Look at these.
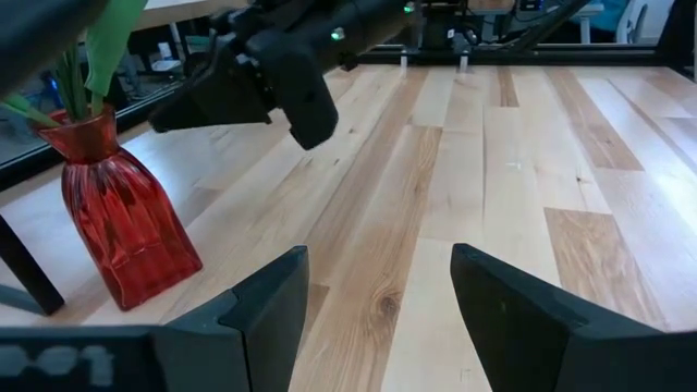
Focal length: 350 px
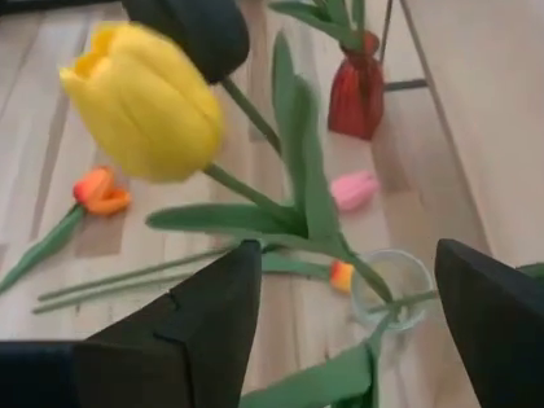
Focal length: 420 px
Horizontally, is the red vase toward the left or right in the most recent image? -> right
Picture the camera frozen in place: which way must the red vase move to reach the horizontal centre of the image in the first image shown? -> right
